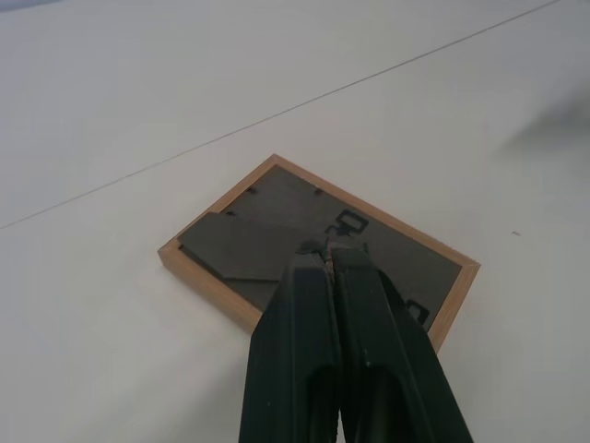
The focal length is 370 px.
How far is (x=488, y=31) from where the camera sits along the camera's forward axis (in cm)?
41.9

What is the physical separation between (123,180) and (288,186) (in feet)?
0.393

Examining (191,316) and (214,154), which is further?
(214,154)

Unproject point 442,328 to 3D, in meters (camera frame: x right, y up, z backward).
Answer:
(0.066, -0.047, -0.164)

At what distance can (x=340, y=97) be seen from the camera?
1.057ft

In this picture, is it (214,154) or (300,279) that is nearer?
(300,279)

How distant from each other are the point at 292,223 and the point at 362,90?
0.191 meters

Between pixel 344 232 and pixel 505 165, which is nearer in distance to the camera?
pixel 344 232

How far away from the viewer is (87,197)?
0.786ft

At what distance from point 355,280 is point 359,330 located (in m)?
0.012

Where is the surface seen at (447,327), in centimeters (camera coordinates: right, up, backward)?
(6.8, -4.7, -16.5)

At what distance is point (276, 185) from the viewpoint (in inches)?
8.54

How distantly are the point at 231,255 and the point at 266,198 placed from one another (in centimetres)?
4.5

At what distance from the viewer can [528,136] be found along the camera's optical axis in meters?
0.295

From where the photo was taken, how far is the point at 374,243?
0.625 ft

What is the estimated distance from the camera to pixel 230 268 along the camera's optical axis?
0.563 ft

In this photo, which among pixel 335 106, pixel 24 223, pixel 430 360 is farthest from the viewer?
pixel 335 106

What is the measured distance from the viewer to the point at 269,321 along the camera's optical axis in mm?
69

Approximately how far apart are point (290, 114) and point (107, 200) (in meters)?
0.155

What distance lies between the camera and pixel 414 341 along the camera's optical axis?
0.206 ft

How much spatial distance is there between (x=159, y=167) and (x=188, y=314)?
12.4cm

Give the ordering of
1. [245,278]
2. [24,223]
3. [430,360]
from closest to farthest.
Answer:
[430,360], [245,278], [24,223]

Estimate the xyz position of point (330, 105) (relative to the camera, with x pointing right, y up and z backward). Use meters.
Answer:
(0.029, 0.101, -0.314)
